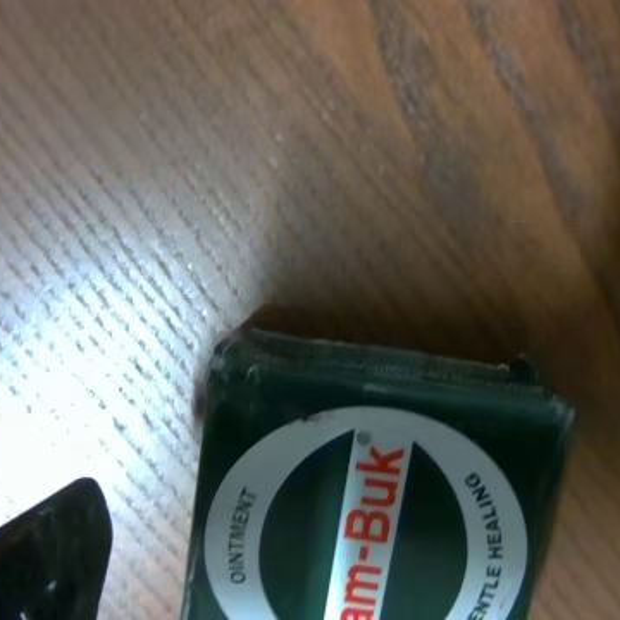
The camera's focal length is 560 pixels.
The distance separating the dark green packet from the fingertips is 0.5 inches.
